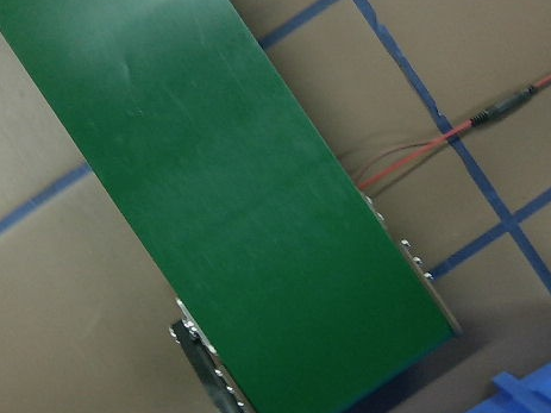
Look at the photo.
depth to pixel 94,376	0.456 m.
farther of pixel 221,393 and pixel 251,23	Pixel 251,23.
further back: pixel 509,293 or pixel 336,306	Pixel 509,293.
